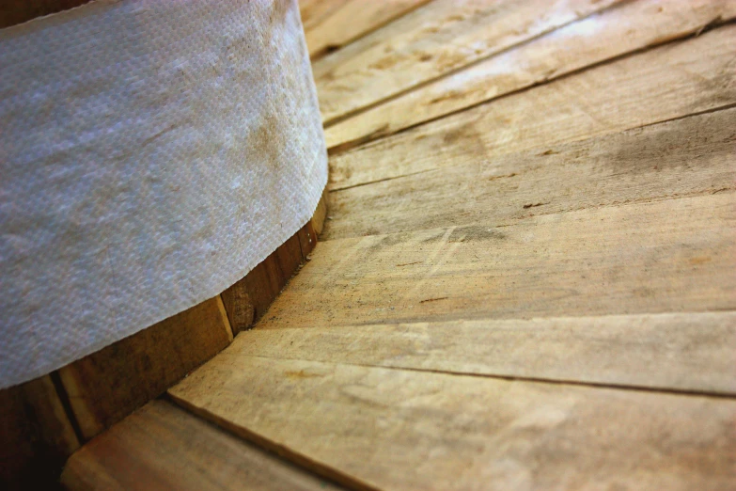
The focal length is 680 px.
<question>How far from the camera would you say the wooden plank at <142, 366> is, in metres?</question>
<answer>0.323m</answer>
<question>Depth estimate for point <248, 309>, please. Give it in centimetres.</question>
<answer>36.6cm</answer>
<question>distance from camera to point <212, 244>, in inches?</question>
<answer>13.3in</answer>
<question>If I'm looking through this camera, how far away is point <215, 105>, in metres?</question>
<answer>0.332m</answer>
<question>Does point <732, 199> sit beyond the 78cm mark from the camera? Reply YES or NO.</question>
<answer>NO</answer>
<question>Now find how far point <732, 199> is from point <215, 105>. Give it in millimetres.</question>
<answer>252mm</answer>
